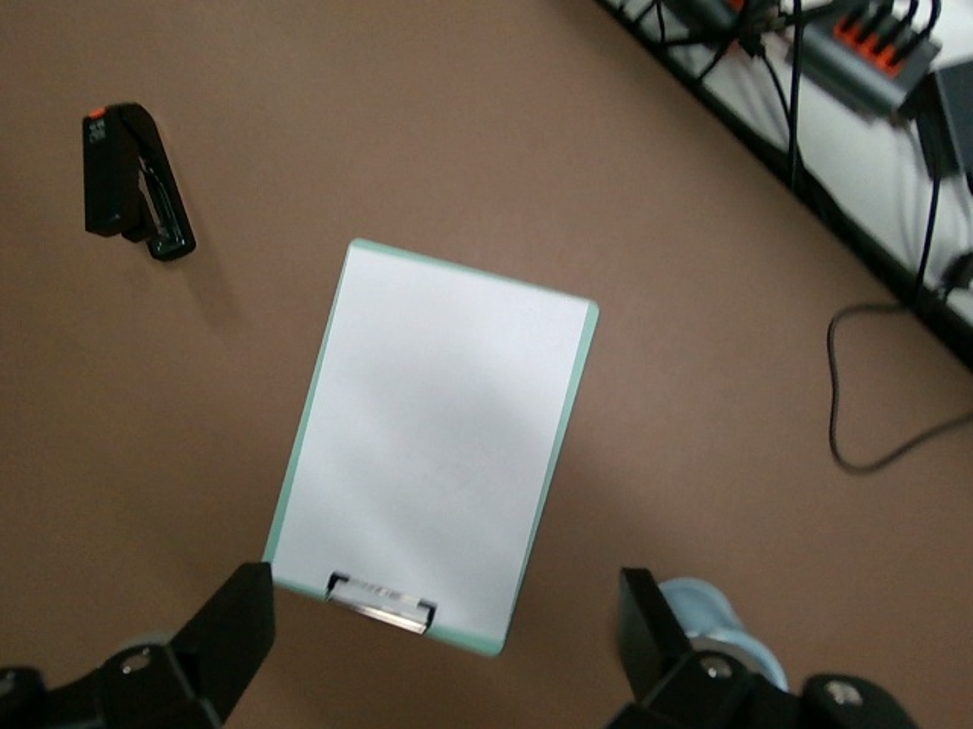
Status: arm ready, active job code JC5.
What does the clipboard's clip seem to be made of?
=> The clip appears to be made of shiny metal.
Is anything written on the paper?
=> No, the white sheet looks blank.
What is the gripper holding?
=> Nothing
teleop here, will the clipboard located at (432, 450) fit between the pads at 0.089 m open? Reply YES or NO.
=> NO
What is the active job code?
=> The active job code is JC5.
